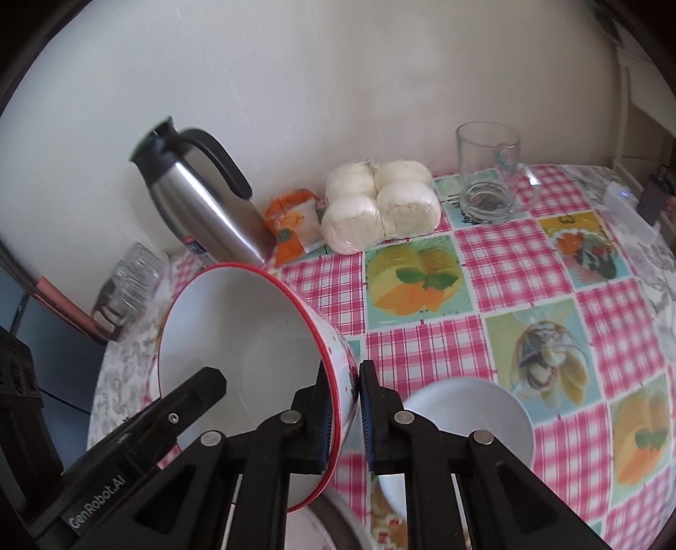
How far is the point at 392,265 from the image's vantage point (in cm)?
30.6

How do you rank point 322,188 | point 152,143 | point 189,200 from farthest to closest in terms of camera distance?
point 322,188, point 189,200, point 152,143

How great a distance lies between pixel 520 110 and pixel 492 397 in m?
0.45

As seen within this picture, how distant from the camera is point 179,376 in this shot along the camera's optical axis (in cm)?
12.2

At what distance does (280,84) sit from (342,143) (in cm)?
14.6

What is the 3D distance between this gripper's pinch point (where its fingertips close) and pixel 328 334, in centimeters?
4.2

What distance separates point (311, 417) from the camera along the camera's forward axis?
0.08 metres

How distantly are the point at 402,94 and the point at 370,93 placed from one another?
0.161ft

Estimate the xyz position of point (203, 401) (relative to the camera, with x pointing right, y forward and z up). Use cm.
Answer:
(-7.0, 10.9, -5.2)

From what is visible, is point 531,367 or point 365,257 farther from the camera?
point 365,257

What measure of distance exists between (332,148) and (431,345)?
344mm

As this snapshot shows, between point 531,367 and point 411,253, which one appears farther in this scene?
point 411,253

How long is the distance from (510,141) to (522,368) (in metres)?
0.25

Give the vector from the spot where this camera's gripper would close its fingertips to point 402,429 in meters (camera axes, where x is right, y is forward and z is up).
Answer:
(0.017, -0.058, -0.004)

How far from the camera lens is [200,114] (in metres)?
0.31

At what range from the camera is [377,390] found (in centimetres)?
9.2

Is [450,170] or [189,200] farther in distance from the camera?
[450,170]

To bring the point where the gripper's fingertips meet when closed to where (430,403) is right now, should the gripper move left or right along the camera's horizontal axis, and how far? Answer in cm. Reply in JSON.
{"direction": "right", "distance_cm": 6.4}

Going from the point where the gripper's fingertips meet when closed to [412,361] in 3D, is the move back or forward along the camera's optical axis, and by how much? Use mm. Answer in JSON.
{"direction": "forward", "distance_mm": 111}

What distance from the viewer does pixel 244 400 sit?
147mm

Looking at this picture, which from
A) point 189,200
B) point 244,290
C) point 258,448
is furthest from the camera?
point 189,200

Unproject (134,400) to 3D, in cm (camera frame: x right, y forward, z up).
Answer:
(-40.5, 35.3, -19.7)

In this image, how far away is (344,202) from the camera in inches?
11.39

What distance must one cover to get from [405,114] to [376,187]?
0.16 meters

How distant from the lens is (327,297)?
1.034 ft

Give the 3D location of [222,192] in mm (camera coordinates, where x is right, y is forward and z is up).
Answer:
(-166, 311, 147)

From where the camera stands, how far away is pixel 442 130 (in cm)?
33.9
